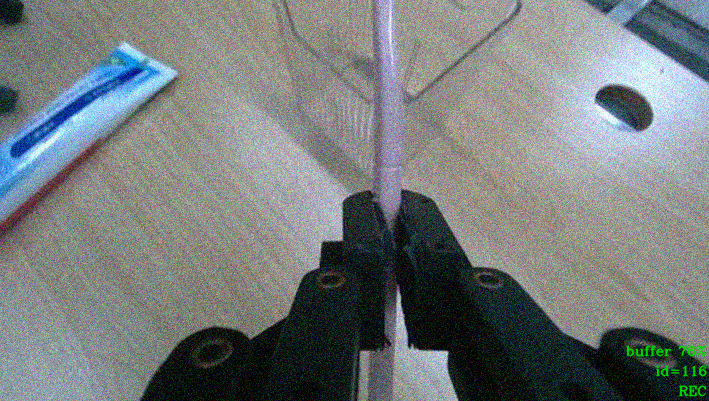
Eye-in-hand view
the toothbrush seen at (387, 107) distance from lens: 87mm
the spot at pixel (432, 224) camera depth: 85mm
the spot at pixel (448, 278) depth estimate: 76mm
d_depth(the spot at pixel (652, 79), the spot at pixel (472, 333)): 260mm
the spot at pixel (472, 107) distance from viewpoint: 304mm
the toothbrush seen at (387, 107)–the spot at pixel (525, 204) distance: 224mm
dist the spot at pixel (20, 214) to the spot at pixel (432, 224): 293mm
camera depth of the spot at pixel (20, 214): 246mm
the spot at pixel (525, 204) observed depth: 273mm
